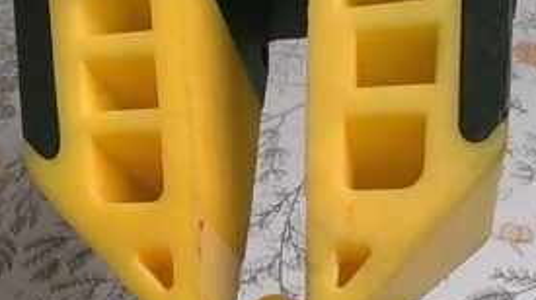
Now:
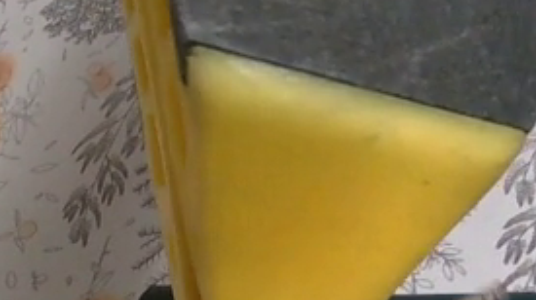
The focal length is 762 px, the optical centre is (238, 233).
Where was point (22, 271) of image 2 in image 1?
out of view
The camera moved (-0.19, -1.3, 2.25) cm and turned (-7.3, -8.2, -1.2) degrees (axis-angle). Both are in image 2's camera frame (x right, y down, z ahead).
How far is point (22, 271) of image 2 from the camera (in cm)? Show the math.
In image 1: out of view, so can't triangulate
Depth ~ 33.0 cm
